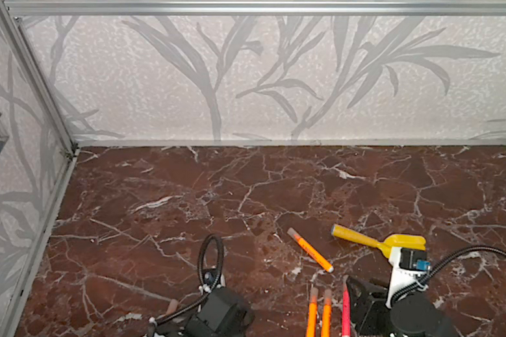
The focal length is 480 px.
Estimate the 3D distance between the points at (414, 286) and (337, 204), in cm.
45.7
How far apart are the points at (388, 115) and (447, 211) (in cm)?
28.7
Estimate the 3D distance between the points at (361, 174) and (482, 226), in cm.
29.8
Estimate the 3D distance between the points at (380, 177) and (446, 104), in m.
0.26
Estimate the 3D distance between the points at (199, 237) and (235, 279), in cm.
13.7
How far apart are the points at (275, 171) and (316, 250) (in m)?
0.25
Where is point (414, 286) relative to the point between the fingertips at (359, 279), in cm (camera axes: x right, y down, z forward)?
5.5, -1.6, -12.8
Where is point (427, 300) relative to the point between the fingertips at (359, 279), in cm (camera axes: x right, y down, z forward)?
5.2, -1.2, -19.5
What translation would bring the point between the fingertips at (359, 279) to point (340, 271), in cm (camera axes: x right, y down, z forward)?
-0.6, 2.3, 20.2
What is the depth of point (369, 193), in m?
1.15
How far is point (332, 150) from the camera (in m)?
1.23
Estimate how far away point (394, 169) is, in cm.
119.1
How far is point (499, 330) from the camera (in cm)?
93.8
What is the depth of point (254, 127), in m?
1.25
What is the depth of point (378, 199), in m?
1.14
